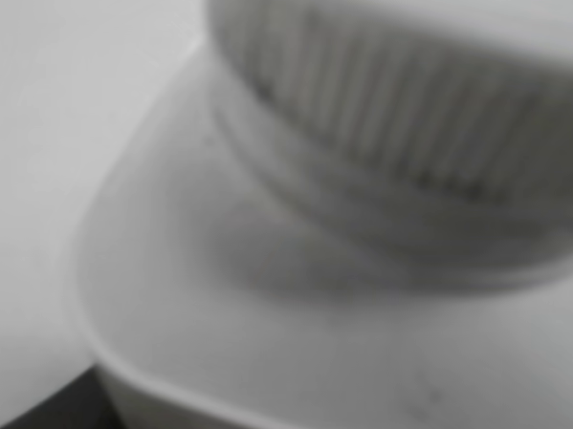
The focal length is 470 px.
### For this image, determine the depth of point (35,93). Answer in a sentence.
Point (35,93) lies at roughly 11.6 in from the camera.

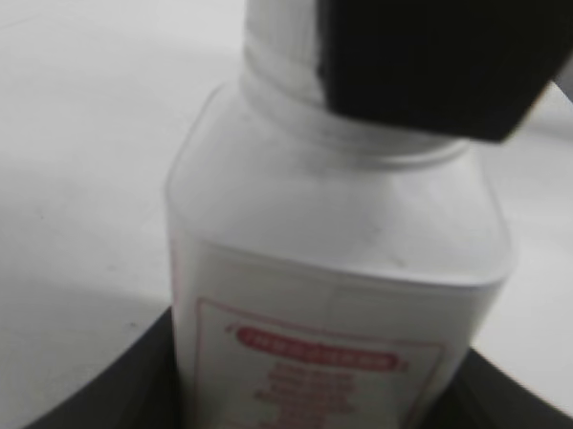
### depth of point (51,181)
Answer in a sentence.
Point (51,181) sits 7.8 in from the camera.

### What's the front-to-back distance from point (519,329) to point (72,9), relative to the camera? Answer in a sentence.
The camera's distance to point (72,9) is greater than its distance to point (519,329) by 5.9 in.

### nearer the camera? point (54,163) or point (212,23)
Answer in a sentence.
Between point (54,163) and point (212,23), the lens is nearest to point (54,163).

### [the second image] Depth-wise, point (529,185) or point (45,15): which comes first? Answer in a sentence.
Looking at point (529,185) and point (45,15), the camera sits closer to point (529,185).

